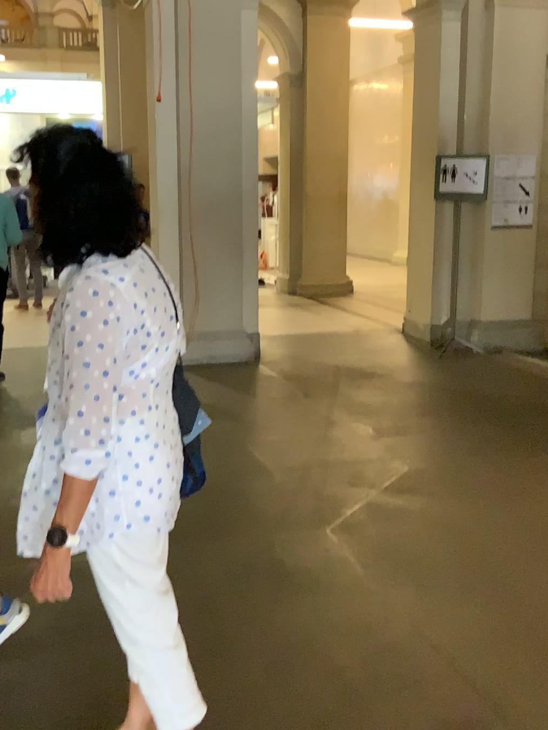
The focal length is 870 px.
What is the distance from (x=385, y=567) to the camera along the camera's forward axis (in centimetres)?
349

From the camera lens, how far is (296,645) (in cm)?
290

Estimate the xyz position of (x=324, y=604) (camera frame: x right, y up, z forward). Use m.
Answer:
(0.18, -0.87, 3.19)

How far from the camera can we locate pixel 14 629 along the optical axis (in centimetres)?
297

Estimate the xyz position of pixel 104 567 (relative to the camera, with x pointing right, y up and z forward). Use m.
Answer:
(-0.37, -0.45, 1.93)

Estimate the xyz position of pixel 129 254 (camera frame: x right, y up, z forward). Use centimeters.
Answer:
(-31, 24, 184)

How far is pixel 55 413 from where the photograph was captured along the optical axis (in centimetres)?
178

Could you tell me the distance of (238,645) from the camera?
2.91 m

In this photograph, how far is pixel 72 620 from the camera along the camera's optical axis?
310 cm

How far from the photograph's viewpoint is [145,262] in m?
1.88

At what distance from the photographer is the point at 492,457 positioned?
4.85 metres

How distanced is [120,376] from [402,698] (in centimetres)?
142

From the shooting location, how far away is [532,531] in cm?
385
